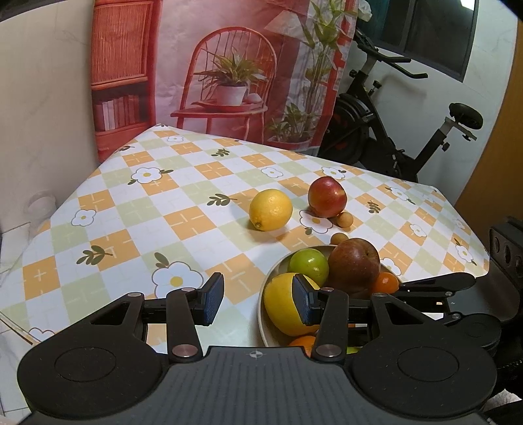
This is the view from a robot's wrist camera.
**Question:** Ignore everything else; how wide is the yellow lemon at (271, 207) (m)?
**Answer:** 0.057 metres

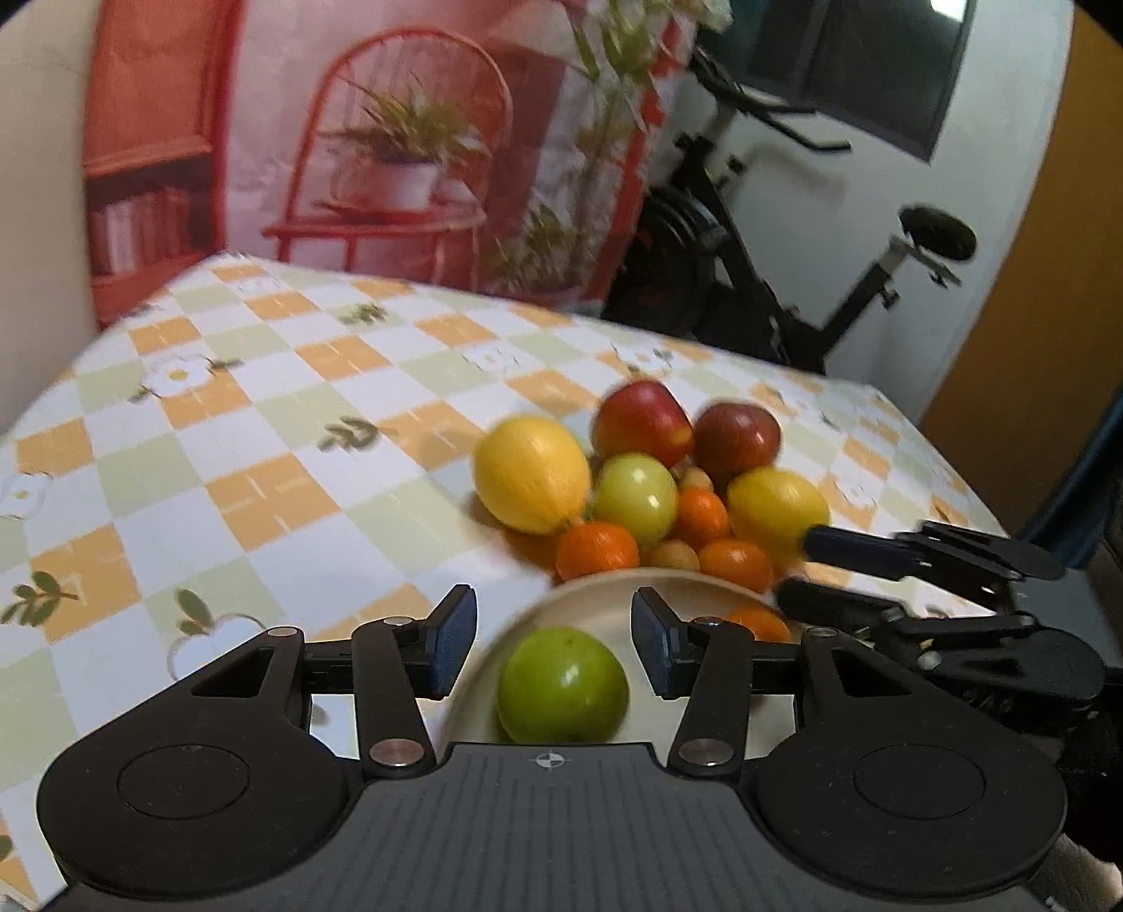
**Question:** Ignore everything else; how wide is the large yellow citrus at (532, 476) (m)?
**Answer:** 0.053 metres

